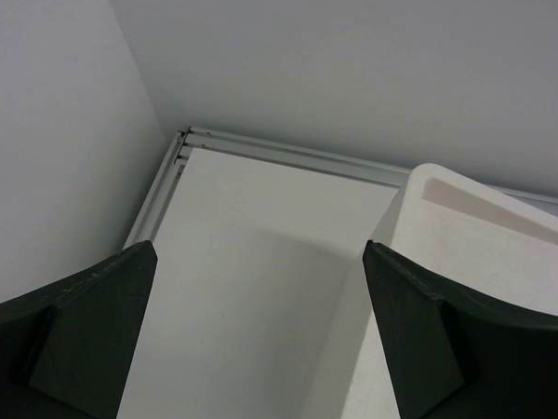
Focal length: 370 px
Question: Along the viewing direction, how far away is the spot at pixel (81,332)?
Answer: About 9.3 centimeters

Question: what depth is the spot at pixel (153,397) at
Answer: About 46.8 centimeters

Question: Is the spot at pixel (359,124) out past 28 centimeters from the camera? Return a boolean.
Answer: True

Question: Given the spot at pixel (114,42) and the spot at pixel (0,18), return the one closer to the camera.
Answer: The spot at pixel (0,18)

